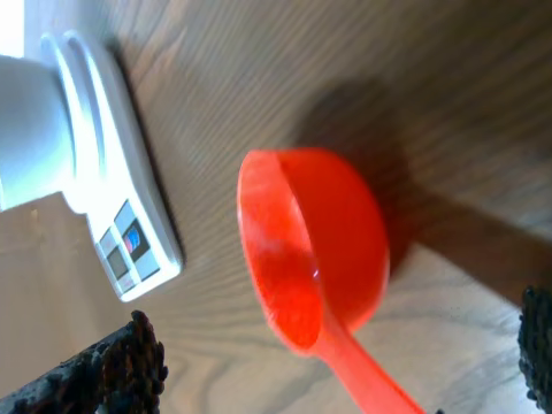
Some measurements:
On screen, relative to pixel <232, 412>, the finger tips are higher.
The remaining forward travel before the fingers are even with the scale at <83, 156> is 19 cm.
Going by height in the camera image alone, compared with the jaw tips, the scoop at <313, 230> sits higher.
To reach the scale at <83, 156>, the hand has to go left.
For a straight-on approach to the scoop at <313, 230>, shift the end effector 0 cm to the left and 2 cm up.
